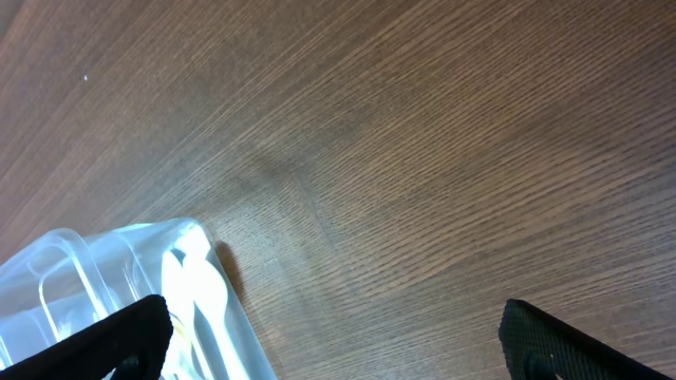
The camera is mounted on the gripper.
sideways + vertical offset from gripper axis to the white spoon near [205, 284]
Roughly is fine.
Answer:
left 4 inches, then down 4 inches
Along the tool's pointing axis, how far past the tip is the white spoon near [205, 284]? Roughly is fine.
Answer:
approx. 5 inches
